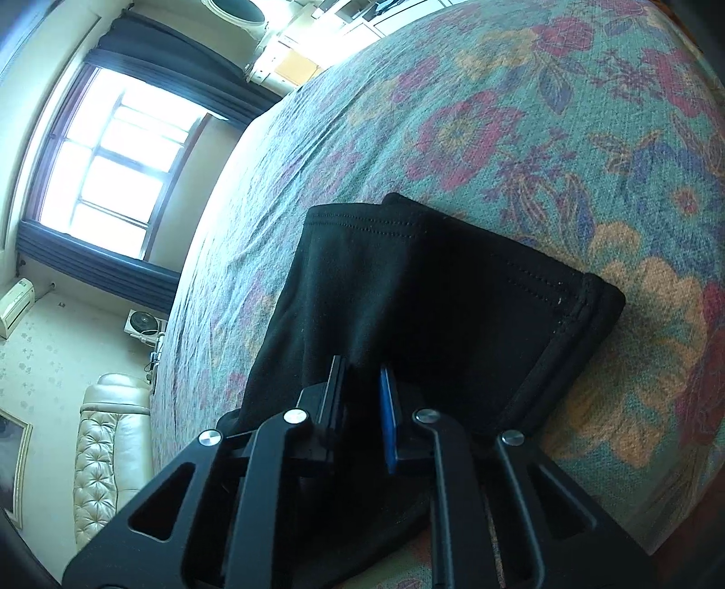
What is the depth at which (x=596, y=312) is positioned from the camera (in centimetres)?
6.7

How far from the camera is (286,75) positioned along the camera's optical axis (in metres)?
1.896

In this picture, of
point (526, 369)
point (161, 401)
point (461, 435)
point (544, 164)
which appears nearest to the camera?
point (461, 435)

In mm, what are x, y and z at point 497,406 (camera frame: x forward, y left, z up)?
(90, -50, -42)

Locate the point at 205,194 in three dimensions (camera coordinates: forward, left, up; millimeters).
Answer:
(2643, 1792, 1107)

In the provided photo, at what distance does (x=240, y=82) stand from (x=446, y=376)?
10.924 ft

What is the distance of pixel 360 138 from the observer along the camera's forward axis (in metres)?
0.248

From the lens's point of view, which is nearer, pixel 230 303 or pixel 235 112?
pixel 230 303

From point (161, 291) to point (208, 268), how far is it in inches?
109.72

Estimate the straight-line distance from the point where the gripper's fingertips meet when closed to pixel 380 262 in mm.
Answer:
53

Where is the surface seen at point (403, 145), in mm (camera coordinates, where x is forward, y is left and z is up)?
(198, -31, 116)

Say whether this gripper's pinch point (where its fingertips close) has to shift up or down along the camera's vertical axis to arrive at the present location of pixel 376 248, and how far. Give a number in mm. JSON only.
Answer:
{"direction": "up", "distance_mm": 60}

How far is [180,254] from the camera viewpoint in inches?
107.60

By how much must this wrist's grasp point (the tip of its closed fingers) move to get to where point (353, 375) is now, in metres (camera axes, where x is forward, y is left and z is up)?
(-0.008, 0.006, 0.000)

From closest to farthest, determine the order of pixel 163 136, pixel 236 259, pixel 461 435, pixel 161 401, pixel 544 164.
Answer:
pixel 461 435
pixel 544 164
pixel 236 259
pixel 161 401
pixel 163 136

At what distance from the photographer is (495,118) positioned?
0.455 feet

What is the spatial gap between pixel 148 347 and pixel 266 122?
2751 mm

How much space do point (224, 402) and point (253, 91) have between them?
125.42 inches

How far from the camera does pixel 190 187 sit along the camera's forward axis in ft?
8.305

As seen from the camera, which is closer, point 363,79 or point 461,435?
point 461,435

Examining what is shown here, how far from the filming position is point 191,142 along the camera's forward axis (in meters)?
2.326

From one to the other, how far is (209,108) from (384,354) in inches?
126.49

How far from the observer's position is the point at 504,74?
13.9 centimetres

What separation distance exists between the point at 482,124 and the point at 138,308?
3625mm

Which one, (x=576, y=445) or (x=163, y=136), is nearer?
(x=576, y=445)

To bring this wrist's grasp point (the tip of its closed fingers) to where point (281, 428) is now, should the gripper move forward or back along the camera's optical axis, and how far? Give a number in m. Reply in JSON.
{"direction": "back", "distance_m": 0.062}

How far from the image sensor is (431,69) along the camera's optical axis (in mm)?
204
